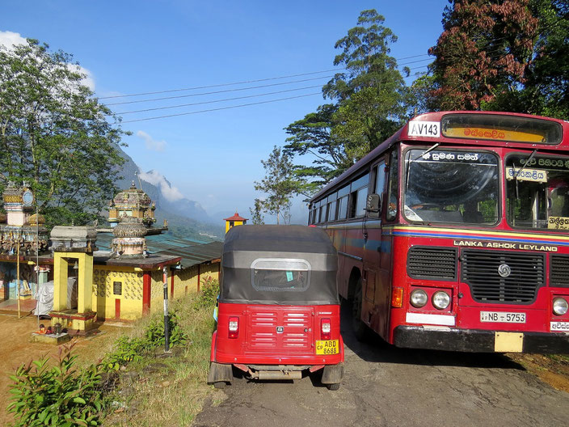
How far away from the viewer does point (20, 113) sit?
25.1 meters

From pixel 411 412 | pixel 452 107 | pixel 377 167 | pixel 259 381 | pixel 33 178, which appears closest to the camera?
pixel 411 412

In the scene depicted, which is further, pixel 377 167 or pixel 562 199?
pixel 377 167

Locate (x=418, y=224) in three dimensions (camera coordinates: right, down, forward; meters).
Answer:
(1.86, 0.15, 5.04)

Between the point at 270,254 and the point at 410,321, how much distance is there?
213cm

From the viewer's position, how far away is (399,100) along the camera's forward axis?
2453 cm

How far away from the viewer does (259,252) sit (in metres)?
4.97

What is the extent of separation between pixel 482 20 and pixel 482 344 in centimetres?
1488

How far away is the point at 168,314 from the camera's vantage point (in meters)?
7.28

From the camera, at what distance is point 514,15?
14078 mm

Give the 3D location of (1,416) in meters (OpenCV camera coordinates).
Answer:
(-5.45, 3.90, 6.98)

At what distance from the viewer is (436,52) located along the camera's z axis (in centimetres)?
1611

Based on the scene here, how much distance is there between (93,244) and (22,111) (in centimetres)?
1970

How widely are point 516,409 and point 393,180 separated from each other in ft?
11.1

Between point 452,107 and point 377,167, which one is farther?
point 452,107

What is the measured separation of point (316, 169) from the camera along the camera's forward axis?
1300 inches

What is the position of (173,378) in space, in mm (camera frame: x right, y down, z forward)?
(-1649, 2452, 5383)

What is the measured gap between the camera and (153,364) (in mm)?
6039

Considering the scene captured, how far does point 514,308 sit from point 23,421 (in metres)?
6.12

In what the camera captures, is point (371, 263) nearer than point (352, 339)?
Yes

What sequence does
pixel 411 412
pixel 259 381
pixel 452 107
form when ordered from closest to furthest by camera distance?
pixel 411 412
pixel 259 381
pixel 452 107

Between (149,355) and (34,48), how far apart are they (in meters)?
27.2

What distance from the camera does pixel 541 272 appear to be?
499 centimetres
